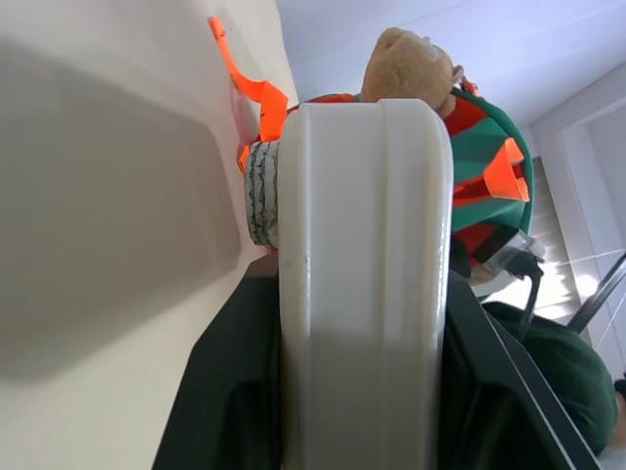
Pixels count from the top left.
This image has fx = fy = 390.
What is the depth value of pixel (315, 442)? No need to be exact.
6 cm
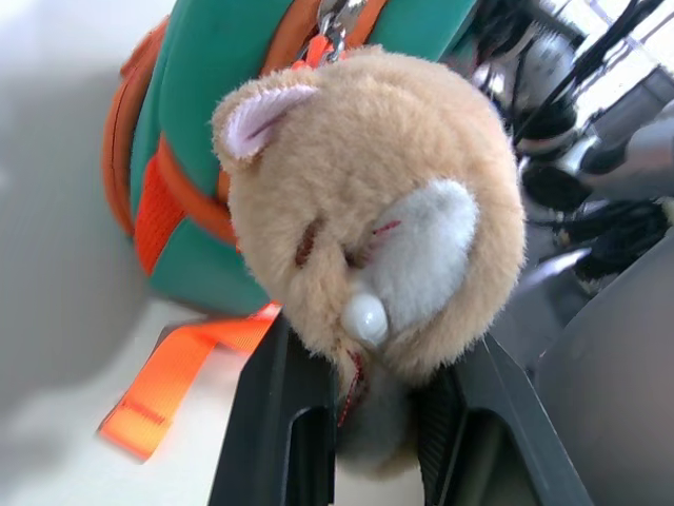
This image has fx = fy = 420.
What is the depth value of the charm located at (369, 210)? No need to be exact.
6 cm
